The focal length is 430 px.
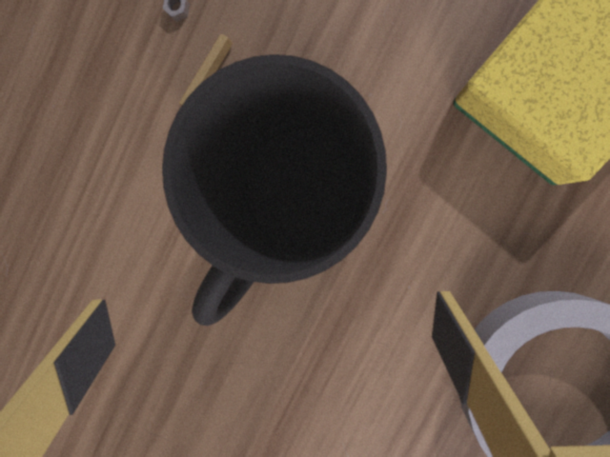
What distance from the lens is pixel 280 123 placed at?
0.224m

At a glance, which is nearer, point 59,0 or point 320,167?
point 320,167

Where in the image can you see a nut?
(178,12)

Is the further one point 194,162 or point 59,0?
point 59,0

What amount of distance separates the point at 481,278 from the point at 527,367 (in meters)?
0.055

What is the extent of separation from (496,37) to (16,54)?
0.288 m

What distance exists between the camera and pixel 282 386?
0.256 meters

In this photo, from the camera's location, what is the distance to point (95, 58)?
26.3 centimetres

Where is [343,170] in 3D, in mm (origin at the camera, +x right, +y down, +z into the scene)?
(22, -33, 243)

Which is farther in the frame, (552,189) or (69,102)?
(69,102)

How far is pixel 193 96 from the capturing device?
0.474 feet

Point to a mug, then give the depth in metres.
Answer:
(271, 175), 0.248 metres

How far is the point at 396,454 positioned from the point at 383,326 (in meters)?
0.076

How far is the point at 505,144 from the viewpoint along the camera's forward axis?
23.1 cm

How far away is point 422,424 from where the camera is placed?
0.247m

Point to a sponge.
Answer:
(549, 90)

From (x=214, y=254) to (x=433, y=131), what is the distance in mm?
153

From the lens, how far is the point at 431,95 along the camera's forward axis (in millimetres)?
240

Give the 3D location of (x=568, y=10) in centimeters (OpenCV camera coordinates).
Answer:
(12.1, -10.0, 19.7)

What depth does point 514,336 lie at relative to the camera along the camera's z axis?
21.6 centimetres
